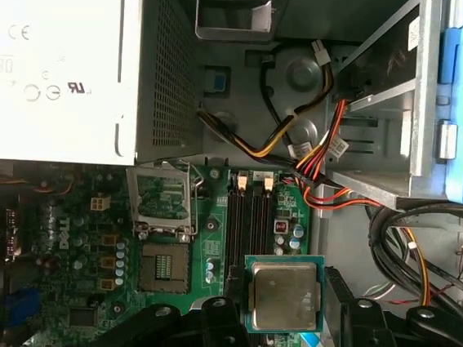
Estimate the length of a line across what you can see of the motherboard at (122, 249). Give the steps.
True span ≈ 23.8 cm
Edge pixels: (17, 264), (308, 223)
Span in the image = √((308 − 17)² + (264 − 223)²) = 294 px
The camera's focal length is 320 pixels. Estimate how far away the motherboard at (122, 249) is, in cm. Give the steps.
Depth = focal length × true span / span in the image = 320 × 23.8 / 294 = 25.9 cm
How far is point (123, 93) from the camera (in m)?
0.12
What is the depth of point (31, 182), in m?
0.25
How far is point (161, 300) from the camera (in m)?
0.27
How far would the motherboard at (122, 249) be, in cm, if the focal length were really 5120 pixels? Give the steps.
Depth = focal length × true span / span in the image = 5120 × 23.8 / 294 = 414.5 cm
